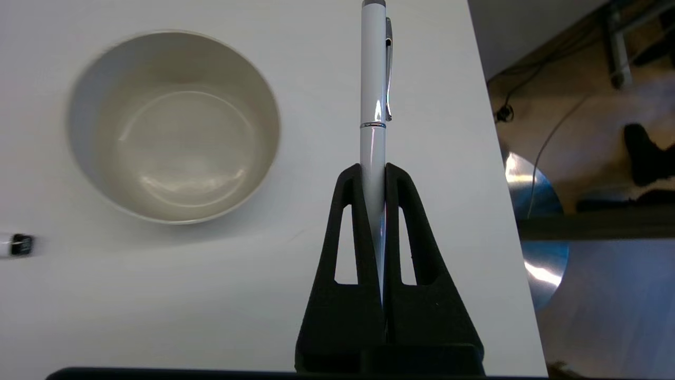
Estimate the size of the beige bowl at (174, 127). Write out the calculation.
Real size: about 11.8 cm
Edge pixels: (108, 197), (240, 55)
Size in the image = sqrt((240 - 108)^2 + (197 - 55)^2) = 194 px
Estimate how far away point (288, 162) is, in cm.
26.8
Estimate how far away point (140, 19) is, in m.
0.254
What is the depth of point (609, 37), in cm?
114.5
